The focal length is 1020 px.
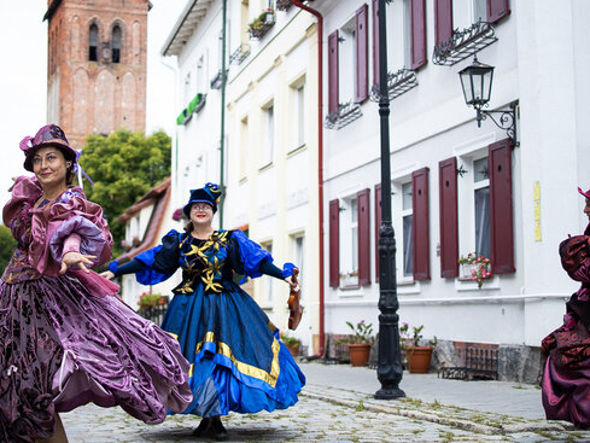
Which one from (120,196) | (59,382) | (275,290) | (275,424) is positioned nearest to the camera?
(59,382)

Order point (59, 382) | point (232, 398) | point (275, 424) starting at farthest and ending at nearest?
point (275, 424) > point (232, 398) > point (59, 382)

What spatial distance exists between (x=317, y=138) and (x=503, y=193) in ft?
25.9

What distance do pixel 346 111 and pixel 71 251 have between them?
1439 centimetres

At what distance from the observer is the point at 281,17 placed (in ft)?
77.1

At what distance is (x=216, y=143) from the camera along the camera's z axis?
97.2 ft

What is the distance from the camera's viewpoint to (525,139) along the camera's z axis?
496 inches

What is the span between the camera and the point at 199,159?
106 feet

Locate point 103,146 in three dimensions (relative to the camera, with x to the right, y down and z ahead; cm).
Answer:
(-1156, -451, 6120)

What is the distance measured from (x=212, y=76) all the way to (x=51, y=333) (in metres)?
26.2

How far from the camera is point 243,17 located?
1088 inches

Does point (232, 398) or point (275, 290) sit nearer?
point (232, 398)

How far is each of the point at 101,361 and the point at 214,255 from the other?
9.78 feet

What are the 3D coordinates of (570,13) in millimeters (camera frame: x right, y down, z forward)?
(3300, -2494, 12440)

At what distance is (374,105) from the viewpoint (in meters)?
17.9

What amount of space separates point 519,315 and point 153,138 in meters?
50.1

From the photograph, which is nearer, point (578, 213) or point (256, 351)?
point (256, 351)

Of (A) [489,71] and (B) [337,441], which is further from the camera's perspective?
(A) [489,71]

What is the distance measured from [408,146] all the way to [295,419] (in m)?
7.84

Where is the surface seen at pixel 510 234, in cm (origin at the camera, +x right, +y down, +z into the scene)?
(269, 16, 1292)

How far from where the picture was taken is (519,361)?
41.8ft

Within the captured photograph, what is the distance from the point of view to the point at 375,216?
17599 millimetres

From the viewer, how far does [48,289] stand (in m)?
5.08
